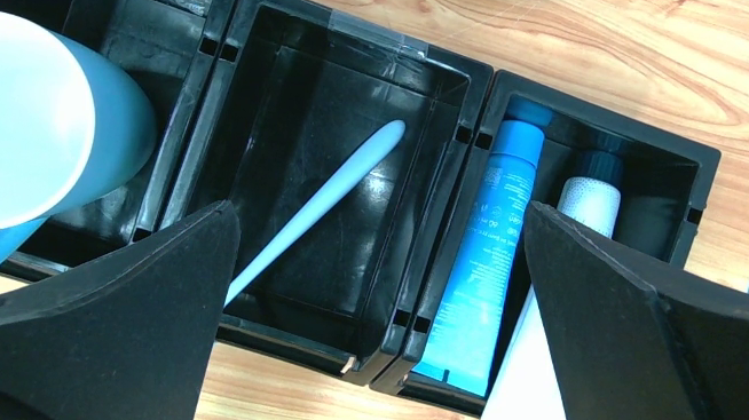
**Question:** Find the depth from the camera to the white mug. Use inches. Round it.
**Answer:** About 7 inches from the camera.

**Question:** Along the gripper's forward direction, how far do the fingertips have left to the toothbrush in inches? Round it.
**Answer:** Close to 4 inches.

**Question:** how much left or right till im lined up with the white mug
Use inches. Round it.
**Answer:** Estimate: 5 inches left.

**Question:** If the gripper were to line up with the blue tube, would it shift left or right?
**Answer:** Confirmed: right.

